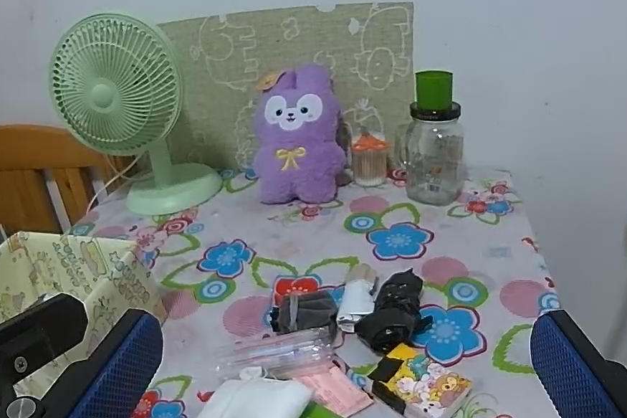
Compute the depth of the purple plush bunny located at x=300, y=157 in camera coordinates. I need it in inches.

It's 25.2 in away.

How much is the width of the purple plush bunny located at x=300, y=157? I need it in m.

Close to 0.123 m.

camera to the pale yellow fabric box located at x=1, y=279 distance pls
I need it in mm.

Estimated at 377 mm.

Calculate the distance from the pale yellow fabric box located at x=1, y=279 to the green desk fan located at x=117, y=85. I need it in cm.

roughly 29.4 cm

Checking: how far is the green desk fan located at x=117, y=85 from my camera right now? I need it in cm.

Around 52.6 cm.

